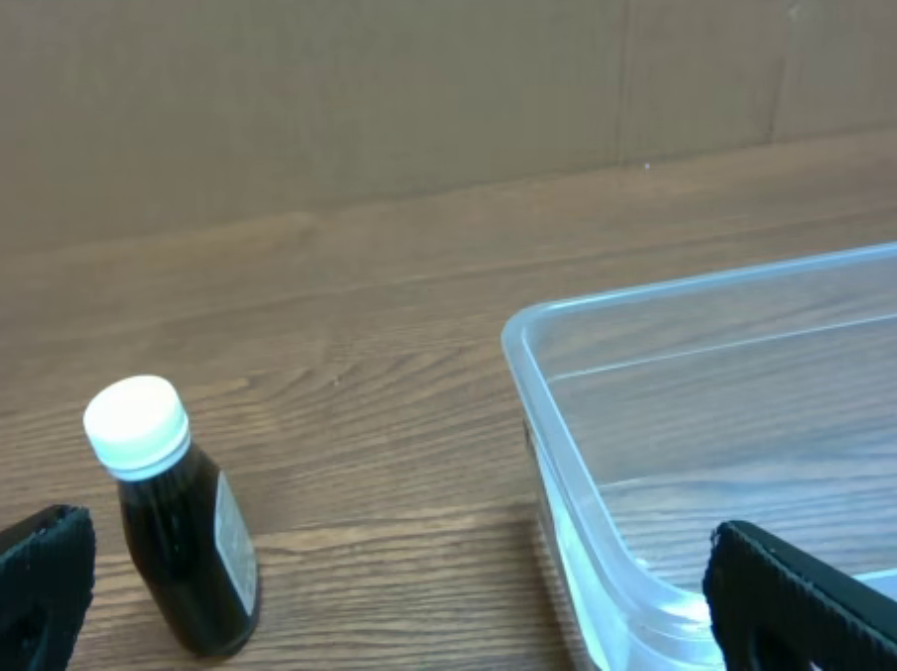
range to the container at [789, 394] from gripper tips - 0.27 metres
forward TCP travel left to the white cap at [133, 416] - 0.10 metres
the white cap at [133, 416] left-right relation to gripper - left
